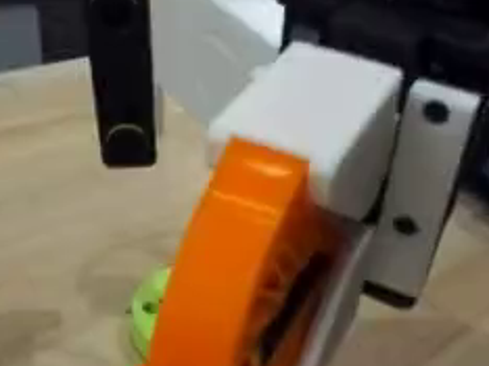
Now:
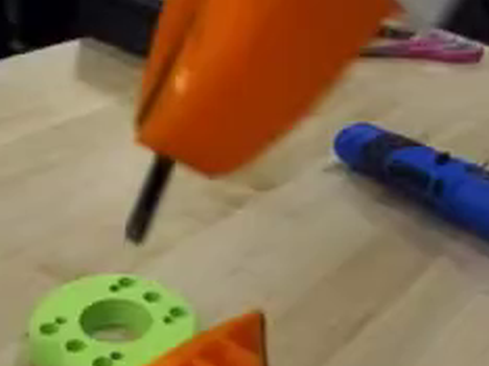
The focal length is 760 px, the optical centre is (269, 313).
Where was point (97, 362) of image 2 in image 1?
hidden
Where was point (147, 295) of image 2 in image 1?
hidden
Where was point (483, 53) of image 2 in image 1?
out of view
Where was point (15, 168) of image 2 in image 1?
hidden
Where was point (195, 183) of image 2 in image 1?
hidden
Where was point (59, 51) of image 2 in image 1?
hidden
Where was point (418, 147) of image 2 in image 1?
out of view
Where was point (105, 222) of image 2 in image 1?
hidden
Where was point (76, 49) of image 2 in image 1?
hidden
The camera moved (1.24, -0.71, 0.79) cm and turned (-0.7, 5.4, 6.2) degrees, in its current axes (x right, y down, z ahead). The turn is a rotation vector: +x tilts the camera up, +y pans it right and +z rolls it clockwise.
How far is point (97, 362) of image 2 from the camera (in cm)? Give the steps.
Match in image 1: hidden, so can't triangulate
Depth by eye ~ 38.2 cm
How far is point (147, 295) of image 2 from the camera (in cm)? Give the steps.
Match in image 1: hidden, so can't triangulate
Depth by eye ~ 43.0 cm
